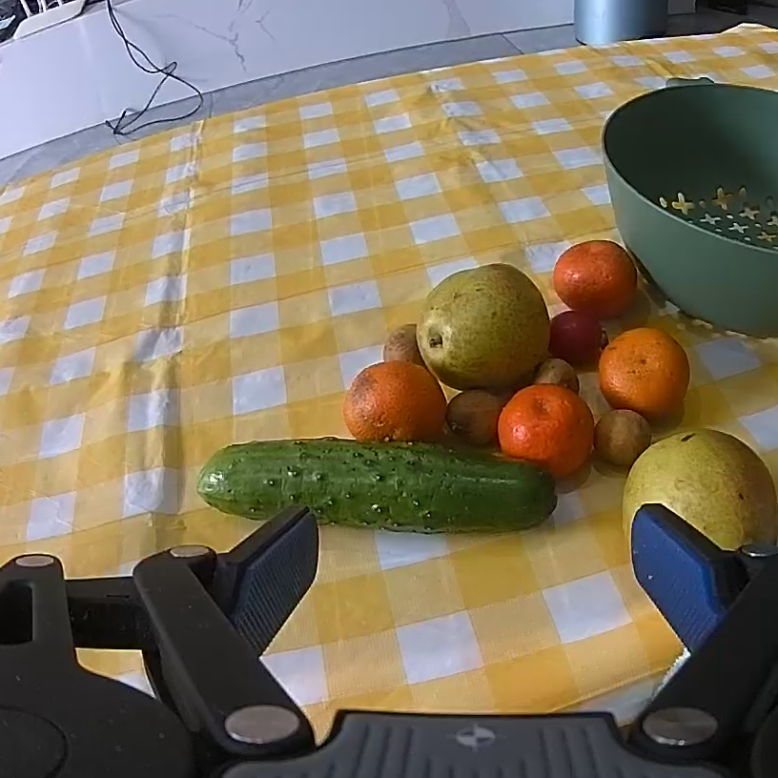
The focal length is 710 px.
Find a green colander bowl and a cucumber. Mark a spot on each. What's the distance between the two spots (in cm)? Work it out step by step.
Green colander bowl: at (764, 209), depth ≈ 45.9 cm
Cucumber: at (430, 488), depth ≈ 28.4 cm
Difference across the image ≈ 26.8 cm
Depth difference = 45.9 − 28.4 = 17.5 cm
Distance = √(difference across the image² + depth difference²) = √(26.8² + 17.5²) = 32.0 cm
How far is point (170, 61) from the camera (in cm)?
156.5
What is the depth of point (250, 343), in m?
0.397
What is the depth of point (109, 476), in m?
0.333
